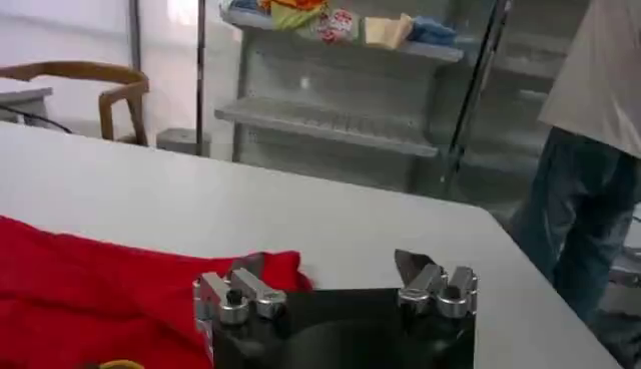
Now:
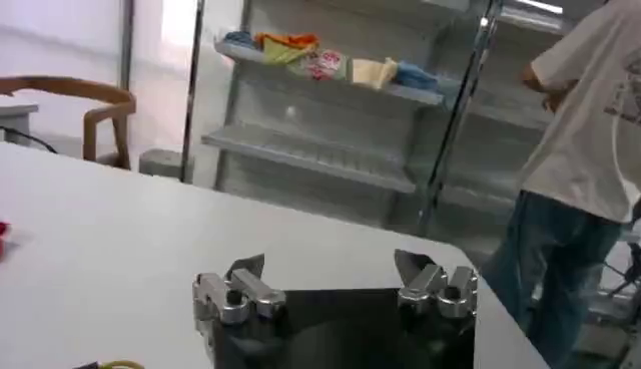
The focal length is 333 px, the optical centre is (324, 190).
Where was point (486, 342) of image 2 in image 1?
[517, 305]
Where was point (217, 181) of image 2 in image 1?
[234, 155]
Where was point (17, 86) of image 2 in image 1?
[33, 73]
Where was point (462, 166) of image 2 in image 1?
[486, 126]
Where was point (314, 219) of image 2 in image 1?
[332, 186]
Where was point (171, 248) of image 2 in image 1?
[187, 221]
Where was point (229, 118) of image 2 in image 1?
[242, 91]
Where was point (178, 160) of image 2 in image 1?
[194, 137]
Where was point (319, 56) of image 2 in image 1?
[330, 17]
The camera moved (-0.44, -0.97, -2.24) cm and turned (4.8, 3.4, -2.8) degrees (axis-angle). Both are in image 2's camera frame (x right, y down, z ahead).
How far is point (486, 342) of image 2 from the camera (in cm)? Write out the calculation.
In image 1: (517, 305)
Lens distortion: small
With the camera's turn undone = (517, 305) rotated by (-4.8, -3.4, 2.8) degrees = (491, 342)
Disparity in x = 491 − 486 = 5 px, too small to triangulate
Estimated depth ≈ 41.5 cm
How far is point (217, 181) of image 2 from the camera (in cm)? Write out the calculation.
In image 1: (234, 155)
Lens distortion: small
With the camera's turn undone = (234, 155) rotated by (-4.8, -3.4, 2.8) degrees = (214, 178)
Disparity in x = 214 − 217 = -3 px, too small to triangulate
Estimated depth ≈ 174.5 cm
